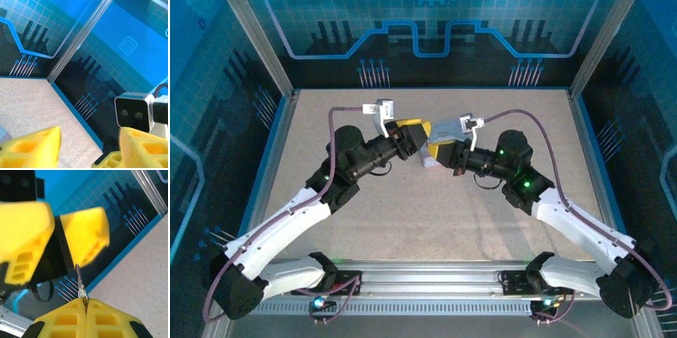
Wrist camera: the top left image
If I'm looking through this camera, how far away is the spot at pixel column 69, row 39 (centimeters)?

approx. 80.3 centimeters

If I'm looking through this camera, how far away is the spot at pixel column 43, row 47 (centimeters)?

approx. 72.0 centimeters

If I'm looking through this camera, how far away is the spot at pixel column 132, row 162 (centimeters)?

approx. 7.1 centimeters

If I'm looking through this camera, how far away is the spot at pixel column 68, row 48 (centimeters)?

approx. 84.9 centimeters

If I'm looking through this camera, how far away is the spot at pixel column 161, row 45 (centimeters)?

approx. 61.7 centimeters

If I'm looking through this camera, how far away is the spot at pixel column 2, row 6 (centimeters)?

approx. 47.1 centimeters

